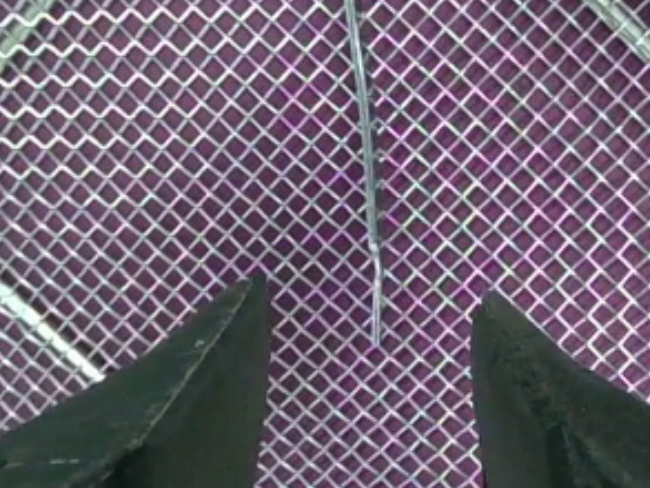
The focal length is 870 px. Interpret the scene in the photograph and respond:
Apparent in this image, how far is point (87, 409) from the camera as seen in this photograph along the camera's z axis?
0.09 metres

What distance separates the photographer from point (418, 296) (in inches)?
8.30

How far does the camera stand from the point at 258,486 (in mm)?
230

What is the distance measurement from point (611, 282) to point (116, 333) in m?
0.12

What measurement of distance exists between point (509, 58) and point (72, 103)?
10.4cm

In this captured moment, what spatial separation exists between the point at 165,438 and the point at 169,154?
0.436 feet

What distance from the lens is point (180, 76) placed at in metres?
0.20

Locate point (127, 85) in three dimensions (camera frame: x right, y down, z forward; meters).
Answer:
(-0.046, -0.037, 0.204)

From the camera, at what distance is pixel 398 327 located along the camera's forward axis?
21.4 cm

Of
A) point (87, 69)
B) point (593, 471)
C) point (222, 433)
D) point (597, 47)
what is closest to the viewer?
point (593, 471)

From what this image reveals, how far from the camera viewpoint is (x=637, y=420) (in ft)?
0.29

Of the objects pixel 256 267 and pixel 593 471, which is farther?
pixel 256 267

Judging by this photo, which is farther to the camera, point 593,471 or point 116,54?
point 116,54

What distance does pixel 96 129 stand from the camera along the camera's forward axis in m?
0.21

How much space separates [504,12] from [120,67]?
90 mm

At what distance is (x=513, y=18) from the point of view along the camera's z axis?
188 mm

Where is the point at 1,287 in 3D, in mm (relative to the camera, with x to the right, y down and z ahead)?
(-81, 11, 224)

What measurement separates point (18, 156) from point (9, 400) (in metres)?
0.07

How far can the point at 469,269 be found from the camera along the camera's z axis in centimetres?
20.7

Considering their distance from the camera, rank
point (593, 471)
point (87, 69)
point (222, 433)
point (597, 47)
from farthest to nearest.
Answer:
point (87, 69), point (597, 47), point (222, 433), point (593, 471)

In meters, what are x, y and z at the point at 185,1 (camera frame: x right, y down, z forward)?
(-0.032, -0.056, 0.199)

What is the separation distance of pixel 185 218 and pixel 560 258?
0.293ft

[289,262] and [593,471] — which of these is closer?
[593,471]
